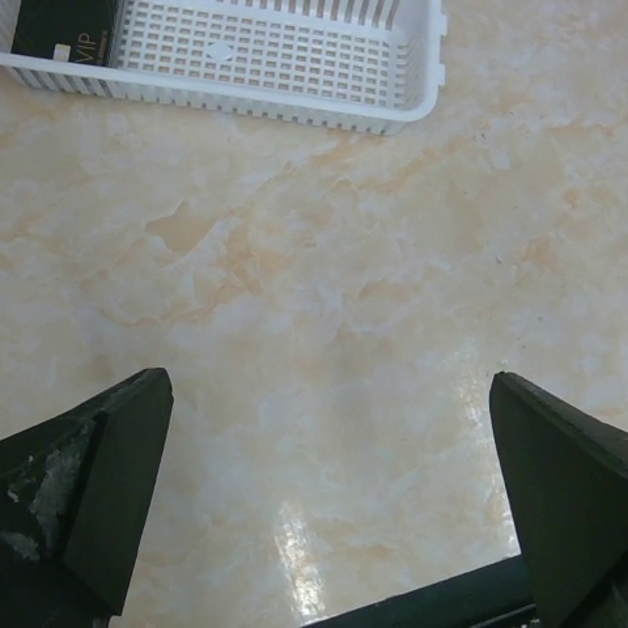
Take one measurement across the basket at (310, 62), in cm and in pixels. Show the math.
Physical span ≈ 25.3 cm
Edge pixels: (5, 67), (444, 67)
Span in pixels = 444 - 5 = 439 px
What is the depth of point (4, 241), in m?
0.33
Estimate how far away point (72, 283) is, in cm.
33.3
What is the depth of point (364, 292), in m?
0.35
